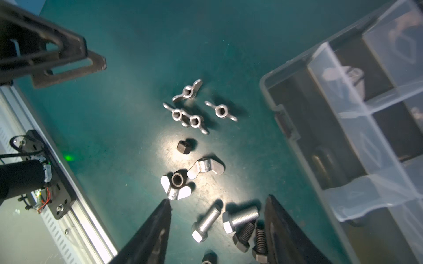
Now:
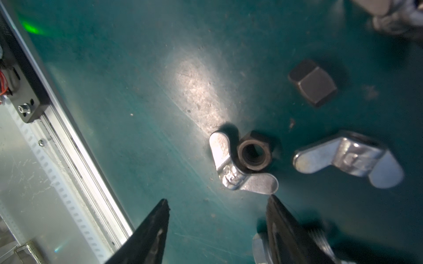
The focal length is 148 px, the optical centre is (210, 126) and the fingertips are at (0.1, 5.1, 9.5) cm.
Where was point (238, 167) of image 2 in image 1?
[173, 188]
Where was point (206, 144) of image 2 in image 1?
[161, 184]
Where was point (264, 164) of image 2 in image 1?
[182, 182]
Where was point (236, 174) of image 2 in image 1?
[174, 191]
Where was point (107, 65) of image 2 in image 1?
[112, 164]
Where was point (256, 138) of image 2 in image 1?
[175, 172]
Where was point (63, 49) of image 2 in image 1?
[88, 163]
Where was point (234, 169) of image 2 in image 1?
[172, 189]
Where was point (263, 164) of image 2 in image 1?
[181, 182]
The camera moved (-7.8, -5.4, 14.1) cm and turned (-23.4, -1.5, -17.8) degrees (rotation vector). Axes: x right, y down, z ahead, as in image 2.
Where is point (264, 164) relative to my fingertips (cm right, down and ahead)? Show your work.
In image 1: (182, 182)
Lens distortion: small
Corrected for the turn = (182, 182) rotated by (23.4, 1.5, 17.8) degrees = (182, 110)
Shift in x = 182 - 264 = -82 px
Pixels from centre = 182 - 210 = -28 px
Depth = (focal length × move right - pixels from centre × move ahead) / shift = (148 × (-7.8) - (-28) × 14.1) / (-82) = (-1154.4 - (-394.8)) / (-82) = -759.6 / (-82) = 9.3 cm
Right of the camera ≈ 3.3 cm
Down from the camera ≈ 2.2 cm
Offset = (right, down, depth) - fingertips = (3.3, 2.2, 9.3) - (0.1, 5.1, 9.5) = (3.2, -2.9, -0.2) cm
Between the fingers? no
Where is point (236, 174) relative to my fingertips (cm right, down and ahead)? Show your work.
In image 1: (174, 191)
Lens distortion: small
Corrected for the turn = (174, 191) rotated by (23.4, 1.5, 17.8) degrees = (173, 115)
Shift in x = 173 - 236 = -63 px
Pixels from centre = 173 - 210 = -37 px
Depth = (focal length × move right - pixels from centre × move ahead) / shift = (148 × (-7.8) - (-37) × 14.1) / (-63) = (-1154.4 - (-521.7)) / (-63) = -632.7 / (-63) = 10.0 cm
Right of the camera ≈ 1.8 cm
Down from the camera ≈ 3.0 cm
Offset = (right, down, depth) - fingertips = (1.8, 3.0, 10.0) - (0.1, 5.1, 9.5) = (1.7, -2.1, 0.5) cm
Between the fingers? maybe
